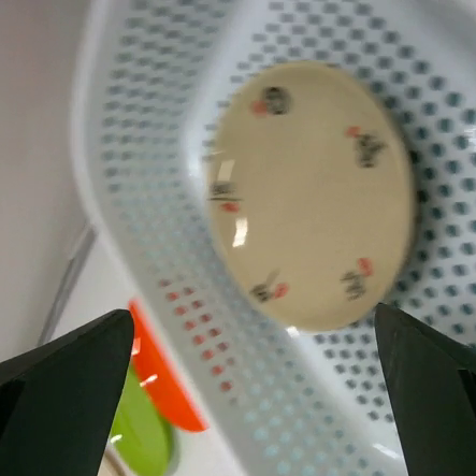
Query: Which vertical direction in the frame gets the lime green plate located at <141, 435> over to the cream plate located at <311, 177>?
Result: Up
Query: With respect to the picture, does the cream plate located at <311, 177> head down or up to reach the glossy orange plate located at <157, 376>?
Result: Down
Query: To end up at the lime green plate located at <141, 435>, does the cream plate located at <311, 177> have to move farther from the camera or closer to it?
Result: Farther
